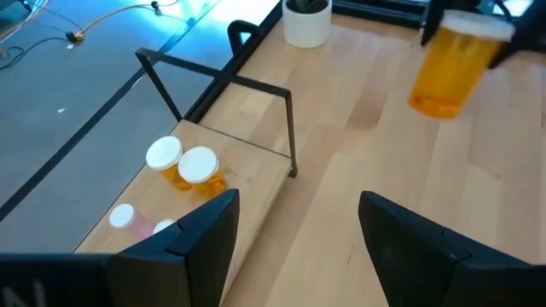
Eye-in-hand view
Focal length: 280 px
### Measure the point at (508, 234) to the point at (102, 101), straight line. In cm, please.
207.1 cm

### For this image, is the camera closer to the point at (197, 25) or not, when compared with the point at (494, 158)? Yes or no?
no

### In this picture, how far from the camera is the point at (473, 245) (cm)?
6.4 cm

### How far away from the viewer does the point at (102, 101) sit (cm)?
178.3 cm

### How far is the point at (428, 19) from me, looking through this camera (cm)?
18.6 cm

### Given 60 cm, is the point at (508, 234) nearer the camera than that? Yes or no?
yes

